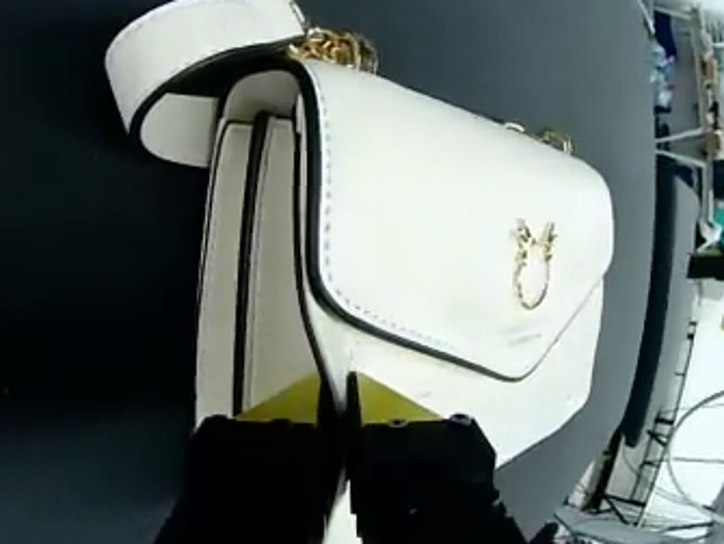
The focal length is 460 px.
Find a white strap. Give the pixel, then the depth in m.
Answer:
(197, 57), 0.093 m

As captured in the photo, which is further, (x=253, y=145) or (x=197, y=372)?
(x=197, y=372)

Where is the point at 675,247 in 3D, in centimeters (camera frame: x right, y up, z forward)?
(76.6, 3.6, 92.7)

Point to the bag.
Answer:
(424, 242)

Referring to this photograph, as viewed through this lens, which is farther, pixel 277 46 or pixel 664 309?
pixel 664 309

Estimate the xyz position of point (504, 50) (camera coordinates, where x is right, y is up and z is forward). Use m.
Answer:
(0.087, 0.129, 0.240)

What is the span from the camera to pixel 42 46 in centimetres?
8.6

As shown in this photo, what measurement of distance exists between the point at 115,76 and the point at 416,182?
0.082m

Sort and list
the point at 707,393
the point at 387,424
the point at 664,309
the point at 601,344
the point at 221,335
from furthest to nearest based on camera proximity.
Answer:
the point at 707,393
the point at 664,309
the point at 601,344
the point at 221,335
the point at 387,424

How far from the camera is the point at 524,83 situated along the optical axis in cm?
26.0

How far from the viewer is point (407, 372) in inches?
4.94

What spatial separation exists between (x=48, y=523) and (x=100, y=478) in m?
0.026

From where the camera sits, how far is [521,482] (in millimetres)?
336

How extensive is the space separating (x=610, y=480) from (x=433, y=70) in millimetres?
5270

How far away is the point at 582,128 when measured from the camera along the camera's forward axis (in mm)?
343

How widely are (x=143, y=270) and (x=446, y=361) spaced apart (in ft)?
0.302

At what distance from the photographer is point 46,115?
0.301 ft

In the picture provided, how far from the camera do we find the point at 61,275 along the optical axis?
10.2cm

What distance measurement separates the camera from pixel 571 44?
1.059ft

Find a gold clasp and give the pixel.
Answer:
(530, 264)
